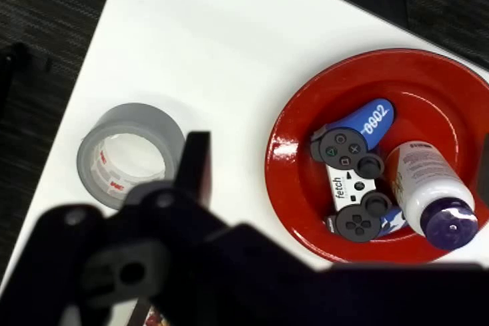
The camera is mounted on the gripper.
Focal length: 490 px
Could you tell me the width of the grey tape roll? (in mm) Number only. 109
Please tell me whether the bottle or the red plate is farther from the camera. red plate
What's the minimum gripper opening that fits around the bottle? (in mm) Number only. 63
The bottle: how long? (in mm) Number only. 120
